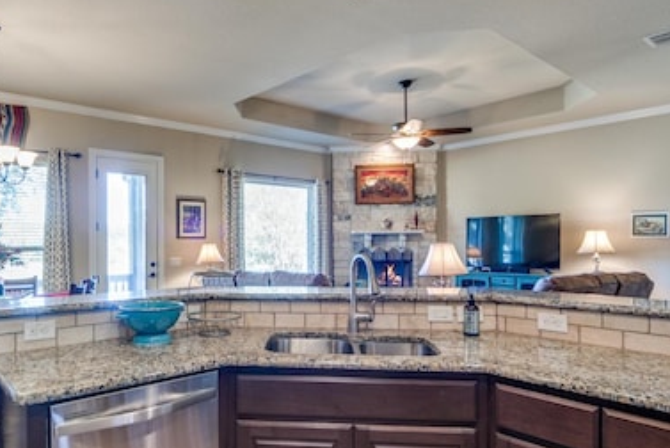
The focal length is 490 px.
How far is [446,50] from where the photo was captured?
469 cm

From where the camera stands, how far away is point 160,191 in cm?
586

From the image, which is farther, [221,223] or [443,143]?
[443,143]

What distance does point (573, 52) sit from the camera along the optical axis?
14.4 ft

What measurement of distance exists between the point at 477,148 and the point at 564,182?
1.31 m

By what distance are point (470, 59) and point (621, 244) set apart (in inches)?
125

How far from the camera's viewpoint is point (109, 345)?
6.51ft

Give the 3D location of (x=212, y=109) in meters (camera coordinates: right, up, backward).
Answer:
(-1.44, 1.31, -5.55)

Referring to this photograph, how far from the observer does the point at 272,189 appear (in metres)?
7.19

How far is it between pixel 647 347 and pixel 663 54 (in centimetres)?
347

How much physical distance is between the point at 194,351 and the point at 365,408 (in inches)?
27.6

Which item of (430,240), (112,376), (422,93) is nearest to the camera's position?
(112,376)

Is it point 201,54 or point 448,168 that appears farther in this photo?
point 448,168

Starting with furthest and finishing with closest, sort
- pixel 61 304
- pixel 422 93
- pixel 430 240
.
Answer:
pixel 430 240, pixel 422 93, pixel 61 304

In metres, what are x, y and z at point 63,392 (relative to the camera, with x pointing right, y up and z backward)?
(-0.82, -0.51, -1.37)

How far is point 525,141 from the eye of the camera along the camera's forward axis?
7181mm

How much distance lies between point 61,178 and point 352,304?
4071 millimetres

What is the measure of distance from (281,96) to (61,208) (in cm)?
287

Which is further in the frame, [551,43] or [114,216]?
[114,216]

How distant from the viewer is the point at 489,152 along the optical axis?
7492 millimetres

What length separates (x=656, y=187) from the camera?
20.3 feet

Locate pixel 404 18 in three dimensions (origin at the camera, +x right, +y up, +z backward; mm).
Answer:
(449, 1409, -3520)

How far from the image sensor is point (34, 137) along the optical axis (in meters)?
4.83
